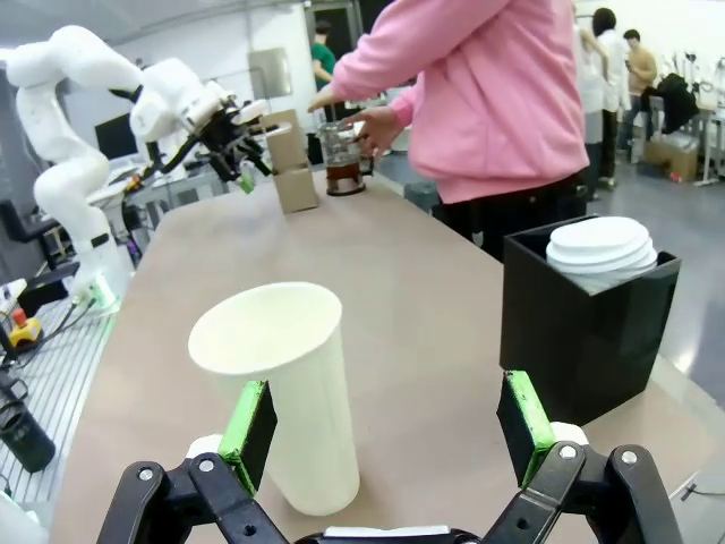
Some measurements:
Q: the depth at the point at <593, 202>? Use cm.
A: 301.4 cm.
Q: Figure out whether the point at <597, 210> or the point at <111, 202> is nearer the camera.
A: The point at <111, 202>.
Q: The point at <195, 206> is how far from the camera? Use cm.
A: 114.0 cm.
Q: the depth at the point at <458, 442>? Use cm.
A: 32.0 cm.
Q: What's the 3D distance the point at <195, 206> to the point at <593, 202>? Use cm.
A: 307.2 cm.
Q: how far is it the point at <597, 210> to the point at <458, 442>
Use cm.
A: 317.3 cm.
